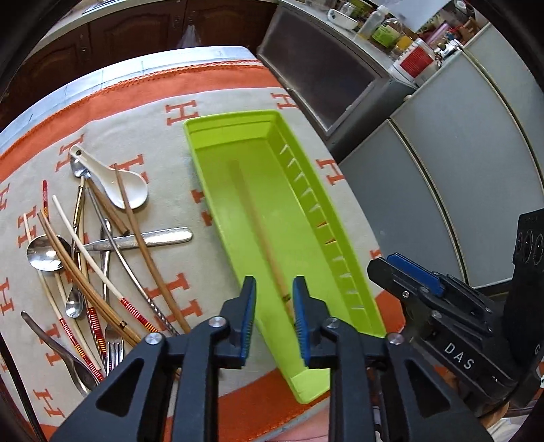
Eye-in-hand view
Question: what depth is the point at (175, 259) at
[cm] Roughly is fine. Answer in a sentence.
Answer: From the viewpoint of this photo, the point at (175, 259) is 19 centimetres away.

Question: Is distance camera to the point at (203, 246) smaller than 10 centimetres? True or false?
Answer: False.

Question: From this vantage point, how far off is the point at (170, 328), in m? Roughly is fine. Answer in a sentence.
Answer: From the lens, the point at (170, 328) is about 0.16 metres away.

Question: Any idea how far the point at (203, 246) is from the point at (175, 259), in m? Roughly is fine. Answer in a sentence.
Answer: The distance separating the point at (203, 246) and the point at (175, 259) is roughly 0.03 metres.

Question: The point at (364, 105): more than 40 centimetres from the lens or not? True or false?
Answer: True.

